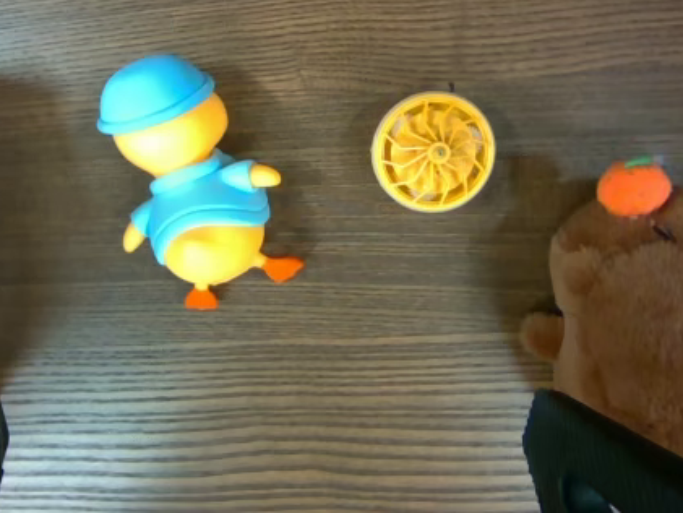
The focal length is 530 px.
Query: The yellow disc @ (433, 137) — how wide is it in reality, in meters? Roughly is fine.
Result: It's about 0.05 meters across.
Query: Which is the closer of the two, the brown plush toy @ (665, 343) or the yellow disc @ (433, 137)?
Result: The brown plush toy.
